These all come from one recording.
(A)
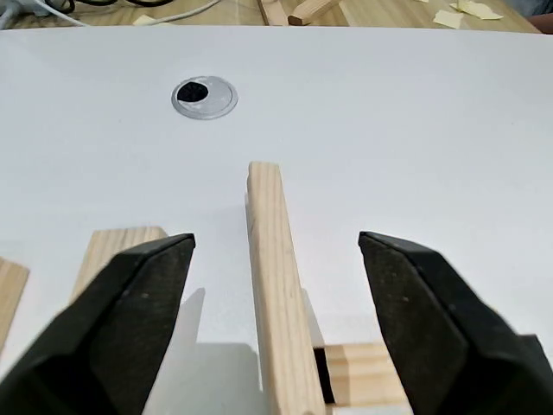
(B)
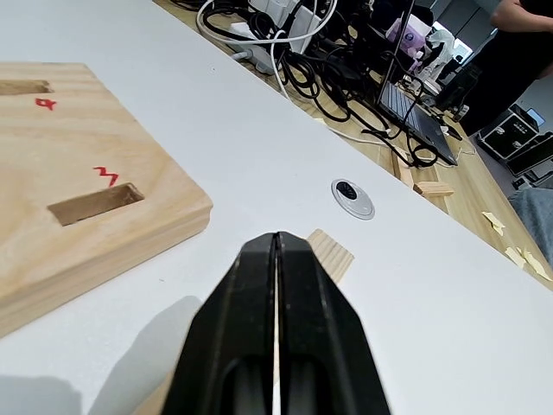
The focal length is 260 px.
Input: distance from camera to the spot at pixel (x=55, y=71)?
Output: The depth is 16.1cm.
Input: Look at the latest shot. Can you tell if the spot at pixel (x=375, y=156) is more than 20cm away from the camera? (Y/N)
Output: Y
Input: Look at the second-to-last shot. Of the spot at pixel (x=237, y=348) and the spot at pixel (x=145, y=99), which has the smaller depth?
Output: The spot at pixel (x=237, y=348) is nearer.
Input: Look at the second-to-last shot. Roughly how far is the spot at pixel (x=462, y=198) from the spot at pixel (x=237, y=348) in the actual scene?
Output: It comes to 19.7cm.
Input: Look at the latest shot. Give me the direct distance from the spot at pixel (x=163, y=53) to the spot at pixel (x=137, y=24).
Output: Approximately 5.7cm.
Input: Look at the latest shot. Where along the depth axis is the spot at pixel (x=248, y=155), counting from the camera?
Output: Somewhere near 24.8cm.
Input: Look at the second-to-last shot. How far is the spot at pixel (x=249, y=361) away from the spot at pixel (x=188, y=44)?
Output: Around 31.0cm.
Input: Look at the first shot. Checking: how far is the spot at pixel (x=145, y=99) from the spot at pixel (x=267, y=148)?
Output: They're about 12.2cm apart.
